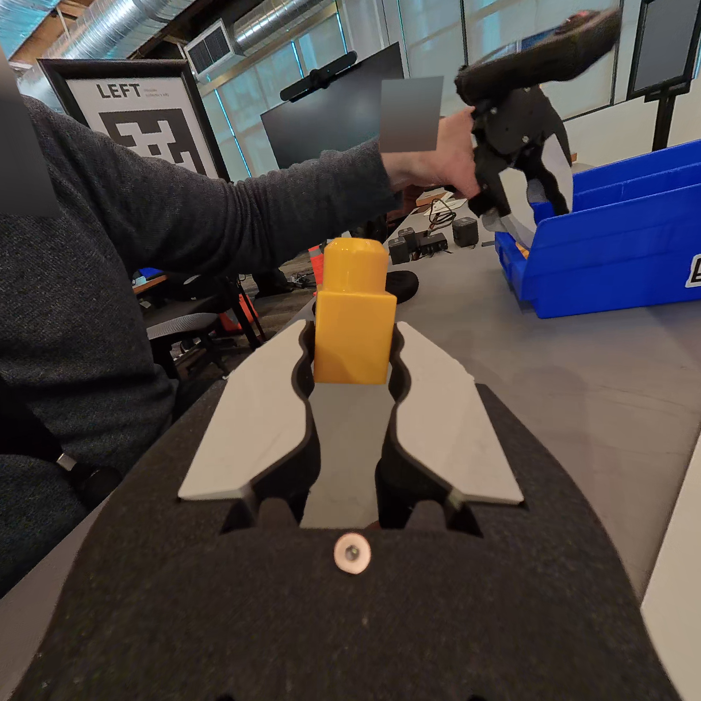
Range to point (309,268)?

174.2 inches

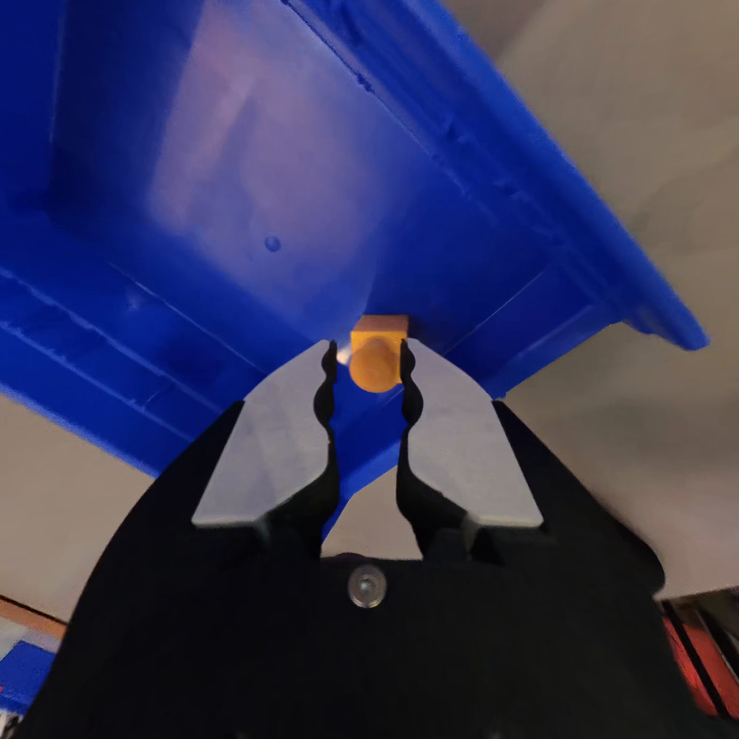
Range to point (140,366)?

7.5 inches

